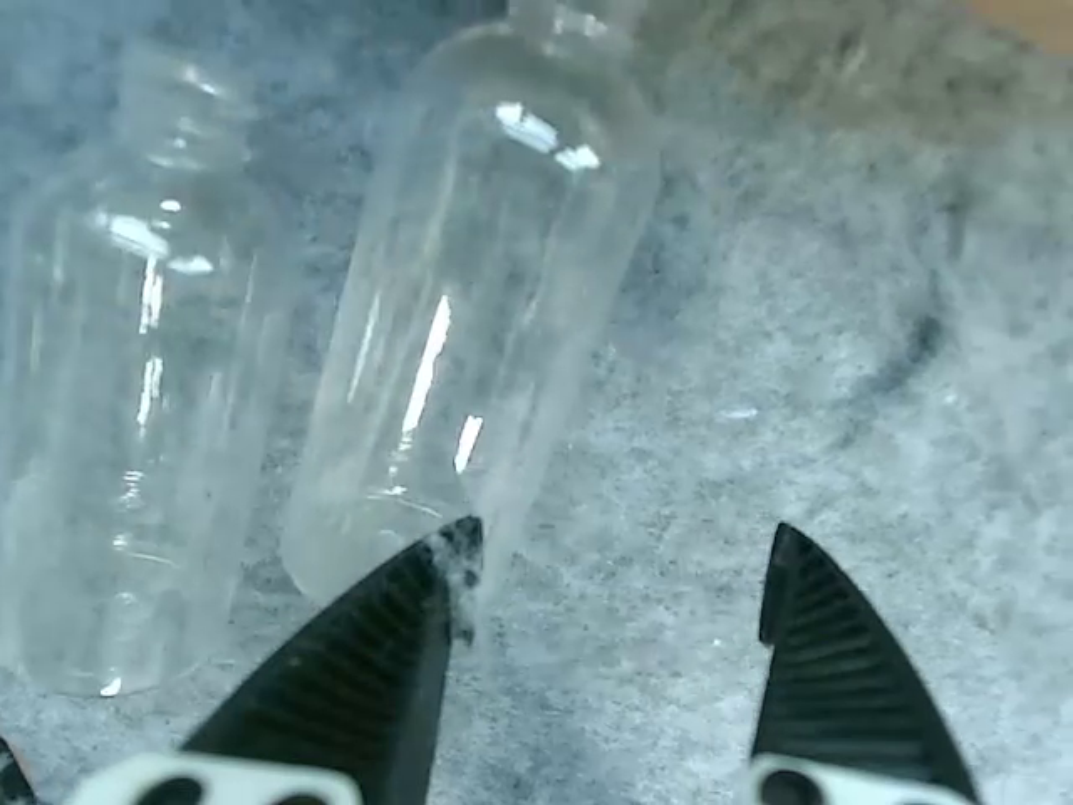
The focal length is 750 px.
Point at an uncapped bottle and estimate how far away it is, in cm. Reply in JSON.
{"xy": [485, 302], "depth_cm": 14.6}
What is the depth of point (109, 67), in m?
0.131
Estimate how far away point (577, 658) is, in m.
0.179
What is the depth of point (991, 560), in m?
0.165
